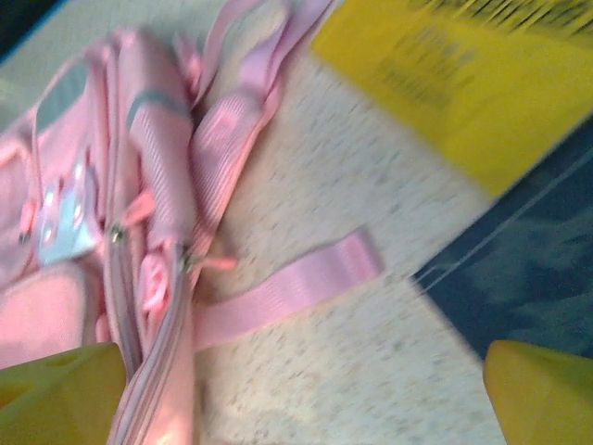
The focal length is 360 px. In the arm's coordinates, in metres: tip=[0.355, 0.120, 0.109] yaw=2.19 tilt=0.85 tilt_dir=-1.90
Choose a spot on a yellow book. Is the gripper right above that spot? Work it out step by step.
Yellow book: at (488, 78)
Going straight down, the gripper lands at: (416, 332)
Error right in the image ≈ 0.044 m
Error up in the image ≈ 0.107 m
Image right, in the arm's axes = (cos(yaw), sin(yaw)) = (cos(2.19), sin(2.19)) = (-0.580, 0.814)
Image up, in the arm's axes = (-sin(yaw), cos(yaw)) = (-0.814, -0.580)
Move = error right · image right + error up · image up = 0.044 · (-0.580, 0.814) + 0.107 · (-0.814, -0.580) = (-0.113, -0.026) m
New position = tip + move = (0.355, 0.120) + (-0.113, -0.026) = (0.242, 0.094) m
Distance to move = √((-0.113)² + (-0.026)²) = 0.116 m
Lined up (within 0.02 m)? 0.116 ≥ 0.02, so no
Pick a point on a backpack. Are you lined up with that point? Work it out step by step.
Backpack: at (116, 190)
Going straight down, the gripper lands at: (416, 332)
Error right in the image ≈ -0.178 m
Error up in the image ≈ 0.089 m
Image right, in the arm's axes = (cos(yaw), sin(yaw)) = (cos(2.19), sin(2.19)) = (-0.580, 0.814)
Image up, in the arm's axes = (-sin(yaw), cos(yaw)) = (-0.814, -0.580)
Move = error right · image right + error up · image up = -0.178 · (-0.580, 0.814) + 0.089 · (-0.814, -0.580) = (0.031, -0.197) m
New position = tip + move = (0.355, 0.120) + (0.031, -0.197) = (0.386, -0.077) m
Distance to move = √(0.031² + (-0.197)²) = 0.199 m
Lined up (within 0.02 m)? 0.199 ≥ 0.02, so no
